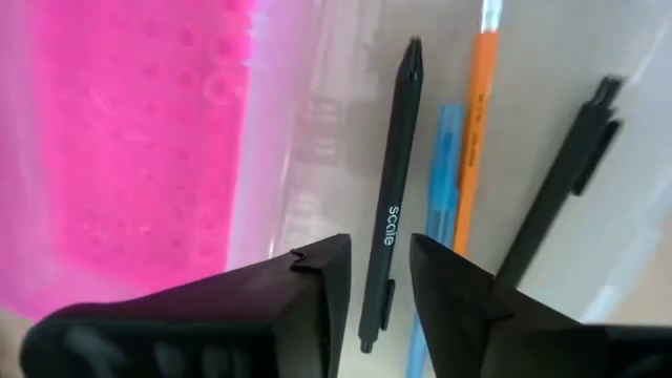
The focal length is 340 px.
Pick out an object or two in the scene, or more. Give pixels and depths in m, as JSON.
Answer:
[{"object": "black pen", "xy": [392, 194], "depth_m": 0.139}]

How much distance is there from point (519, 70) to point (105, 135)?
184 millimetres

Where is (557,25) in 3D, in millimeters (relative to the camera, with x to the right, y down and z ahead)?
(75, -58, 116)

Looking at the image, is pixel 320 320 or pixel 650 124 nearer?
pixel 320 320

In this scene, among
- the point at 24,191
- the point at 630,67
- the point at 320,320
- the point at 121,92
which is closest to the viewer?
the point at 320,320

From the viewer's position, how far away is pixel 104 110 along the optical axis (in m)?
0.158

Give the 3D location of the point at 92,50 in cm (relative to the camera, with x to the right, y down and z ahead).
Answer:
(-10.9, -6.3, 14.9)

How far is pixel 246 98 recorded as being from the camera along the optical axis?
0.144 meters

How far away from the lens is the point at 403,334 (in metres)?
0.172

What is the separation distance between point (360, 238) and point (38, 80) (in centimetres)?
16.9

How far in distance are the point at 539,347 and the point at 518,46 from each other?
10.9cm

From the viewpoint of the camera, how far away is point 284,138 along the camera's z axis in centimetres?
14.6

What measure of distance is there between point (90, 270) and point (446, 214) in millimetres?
198

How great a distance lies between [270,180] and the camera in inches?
6.05

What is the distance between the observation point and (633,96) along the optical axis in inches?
4.71

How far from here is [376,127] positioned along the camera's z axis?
0.138 meters

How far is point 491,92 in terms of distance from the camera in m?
0.126

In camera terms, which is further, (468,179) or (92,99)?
(92,99)
